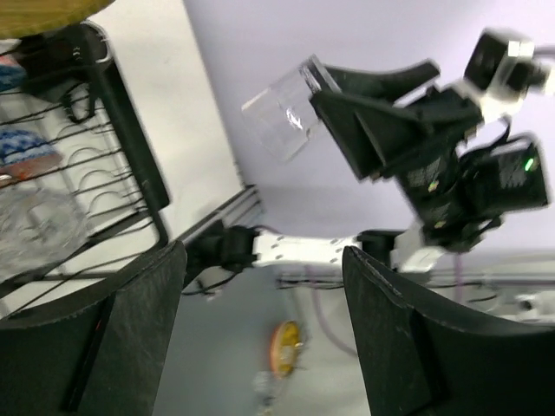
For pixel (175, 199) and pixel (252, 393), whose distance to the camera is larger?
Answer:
I'd go with pixel (252, 393).
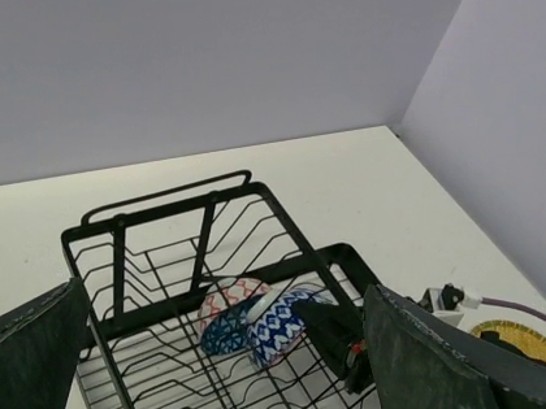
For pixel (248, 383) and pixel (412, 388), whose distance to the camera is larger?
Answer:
I'd go with pixel (248, 383).
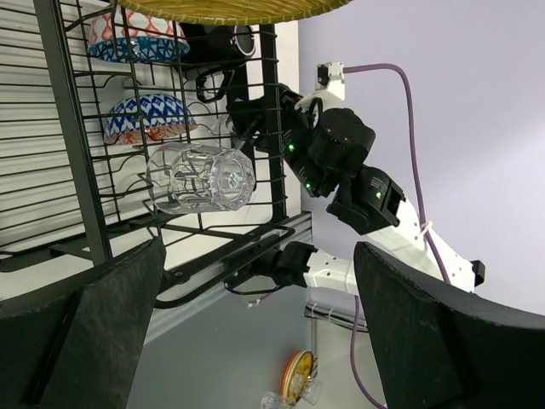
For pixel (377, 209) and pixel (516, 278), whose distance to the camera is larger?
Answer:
I'd go with pixel (516, 278).
